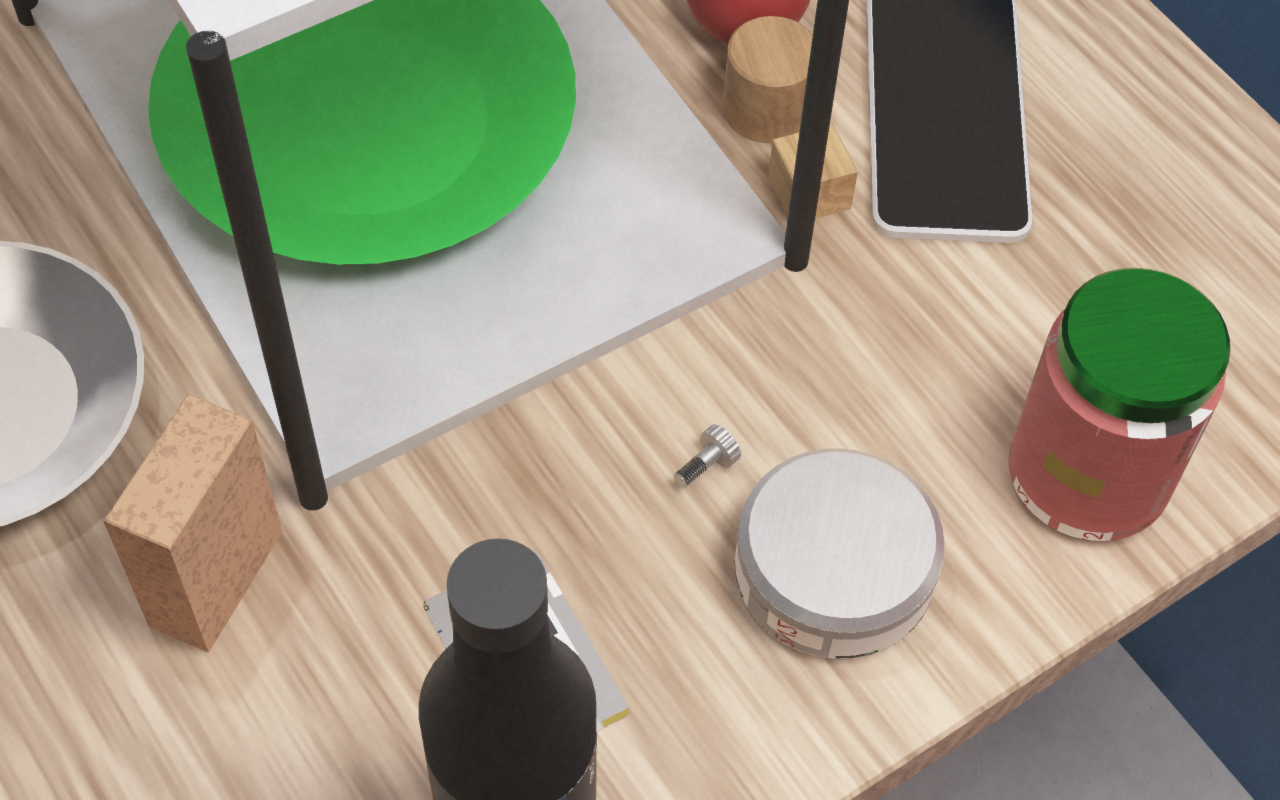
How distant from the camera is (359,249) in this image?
0.924m

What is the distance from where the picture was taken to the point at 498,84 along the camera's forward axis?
991 millimetres

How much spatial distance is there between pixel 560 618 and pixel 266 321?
0.618ft

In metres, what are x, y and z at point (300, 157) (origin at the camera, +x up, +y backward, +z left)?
(0.114, -0.970, 0.159)

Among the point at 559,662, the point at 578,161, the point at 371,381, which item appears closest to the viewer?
the point at 559,662

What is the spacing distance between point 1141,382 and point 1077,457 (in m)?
0.050

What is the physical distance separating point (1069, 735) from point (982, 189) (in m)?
0.841

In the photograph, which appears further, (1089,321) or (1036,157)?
(1036,157)

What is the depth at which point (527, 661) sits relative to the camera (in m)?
0.636

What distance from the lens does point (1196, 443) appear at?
83.8cm

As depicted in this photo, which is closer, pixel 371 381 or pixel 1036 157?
pixel 371 381

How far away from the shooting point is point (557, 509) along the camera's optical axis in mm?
892

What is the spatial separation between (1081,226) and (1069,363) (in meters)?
0.187

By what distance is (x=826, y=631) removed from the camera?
83.3 centimetres

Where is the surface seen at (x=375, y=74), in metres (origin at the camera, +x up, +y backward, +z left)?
(0.157, -0.997, 0.127)

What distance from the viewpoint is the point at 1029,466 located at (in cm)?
87.2

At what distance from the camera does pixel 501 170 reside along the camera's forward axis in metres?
0.959
